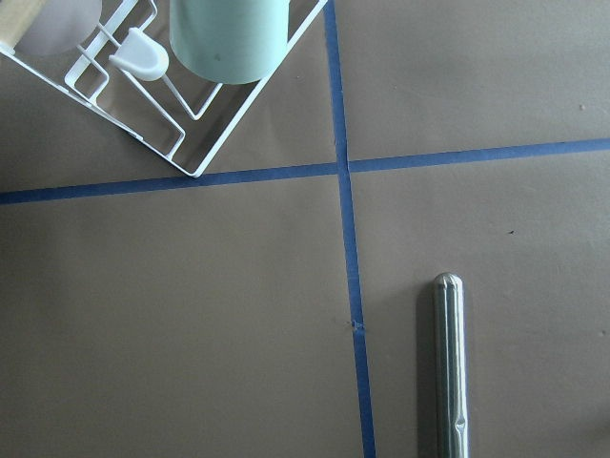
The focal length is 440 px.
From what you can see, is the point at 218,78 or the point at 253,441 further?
the point at 253,441

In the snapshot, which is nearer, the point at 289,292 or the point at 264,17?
the point at 264,17

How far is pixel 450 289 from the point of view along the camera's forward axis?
13.95 inches

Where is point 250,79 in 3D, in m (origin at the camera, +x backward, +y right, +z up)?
(-0.275, -0.034, 0.094)

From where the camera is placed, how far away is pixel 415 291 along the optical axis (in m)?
0.369

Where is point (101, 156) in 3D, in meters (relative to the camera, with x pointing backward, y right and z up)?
(-0.364, -0.168, 0.062)

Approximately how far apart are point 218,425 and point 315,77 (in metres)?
0.297

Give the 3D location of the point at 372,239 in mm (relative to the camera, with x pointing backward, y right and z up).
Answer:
(-368, 55, -7)

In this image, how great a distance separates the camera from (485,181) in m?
0.371

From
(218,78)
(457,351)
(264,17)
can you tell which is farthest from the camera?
(457,351)

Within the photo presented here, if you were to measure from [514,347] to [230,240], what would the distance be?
0.253 meters

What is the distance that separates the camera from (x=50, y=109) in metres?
0.364

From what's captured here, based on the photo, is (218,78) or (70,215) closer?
(218,78)

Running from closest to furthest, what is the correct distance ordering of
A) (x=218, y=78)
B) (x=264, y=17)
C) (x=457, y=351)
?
1. (x=264, y=17)
2. (x=218, y=78)
3. (x=457, y=351)

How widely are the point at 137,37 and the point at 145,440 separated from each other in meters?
0.308

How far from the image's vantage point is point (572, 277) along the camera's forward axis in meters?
0.371

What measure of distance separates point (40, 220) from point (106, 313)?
93 mm

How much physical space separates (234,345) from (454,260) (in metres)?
0.195

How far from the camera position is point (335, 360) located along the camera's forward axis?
367mm

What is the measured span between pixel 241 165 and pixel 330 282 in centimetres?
12.2

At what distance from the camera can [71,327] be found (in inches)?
14.27

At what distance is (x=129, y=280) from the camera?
1.194ft

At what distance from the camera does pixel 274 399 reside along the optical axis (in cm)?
36.5
